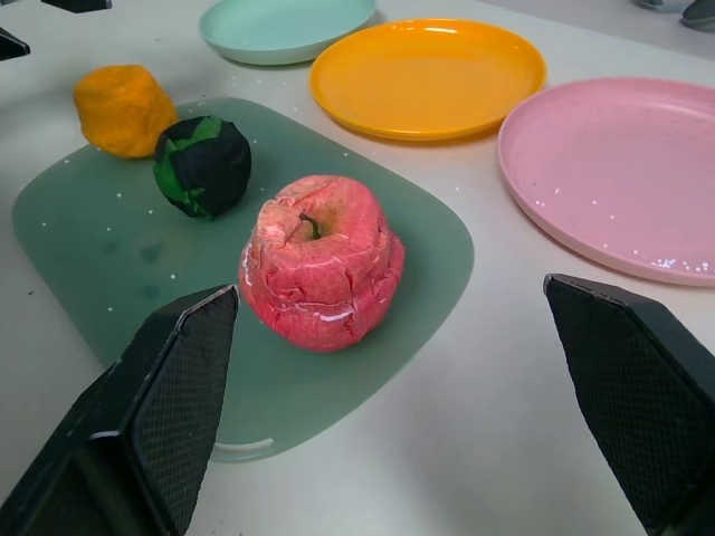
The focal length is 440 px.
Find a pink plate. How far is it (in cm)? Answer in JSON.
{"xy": [626, 180], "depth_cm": 28.3}
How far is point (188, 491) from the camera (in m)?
0.070
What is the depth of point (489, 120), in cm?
32.1
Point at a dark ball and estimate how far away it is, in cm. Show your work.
Location: (202, 166)
Edges: (202, 116), (202, 217)
Size in pixels = 217 - 116 = 101 px
True size ≈ 6.1 cm
Depth = focal length × true size / size in pixels = 440 × 6.1 / 101 = 26.6 cm
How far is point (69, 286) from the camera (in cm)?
26.1
